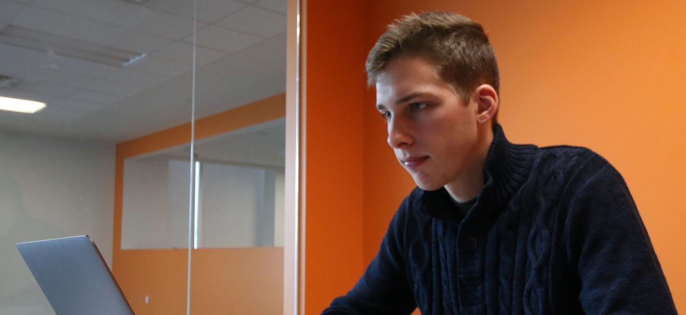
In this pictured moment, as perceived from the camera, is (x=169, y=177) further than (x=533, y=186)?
Yes

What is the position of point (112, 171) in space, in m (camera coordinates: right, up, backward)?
(-0.93, -0.06, -2.71)

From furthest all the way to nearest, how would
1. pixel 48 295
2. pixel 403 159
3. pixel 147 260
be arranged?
1. pixel 147 260
2. pixel 403 159
3. pixel 48 295

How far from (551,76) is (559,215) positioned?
55.2 inches

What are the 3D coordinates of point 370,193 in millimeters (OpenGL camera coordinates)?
(128, -163, -3011)

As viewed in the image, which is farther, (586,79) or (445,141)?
(586,79)

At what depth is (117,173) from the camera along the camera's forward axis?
2720 mm

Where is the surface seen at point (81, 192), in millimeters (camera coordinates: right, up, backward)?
(-1023, -137, -2637)

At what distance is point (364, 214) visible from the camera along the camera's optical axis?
3041mm

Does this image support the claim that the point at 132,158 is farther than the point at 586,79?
Yes

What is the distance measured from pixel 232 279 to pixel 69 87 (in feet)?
3.43

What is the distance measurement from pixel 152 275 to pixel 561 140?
67.5 inches

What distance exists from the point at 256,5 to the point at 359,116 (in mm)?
687

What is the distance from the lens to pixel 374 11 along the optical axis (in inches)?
123

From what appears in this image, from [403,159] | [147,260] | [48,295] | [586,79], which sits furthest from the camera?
[147,260]

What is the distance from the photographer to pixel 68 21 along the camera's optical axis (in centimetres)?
257

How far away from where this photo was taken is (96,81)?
2.63 metres

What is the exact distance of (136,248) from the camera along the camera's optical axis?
8.97ft

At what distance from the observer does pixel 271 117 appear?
10.0 ft

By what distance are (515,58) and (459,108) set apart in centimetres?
144

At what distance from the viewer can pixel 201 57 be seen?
9.69ft

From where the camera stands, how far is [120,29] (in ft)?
8.87

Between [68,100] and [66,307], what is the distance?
184 cm
